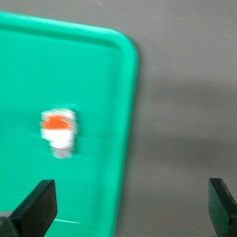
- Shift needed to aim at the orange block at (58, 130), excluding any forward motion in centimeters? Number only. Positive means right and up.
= -10.9, 0.4
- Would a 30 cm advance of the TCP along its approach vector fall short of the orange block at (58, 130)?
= No
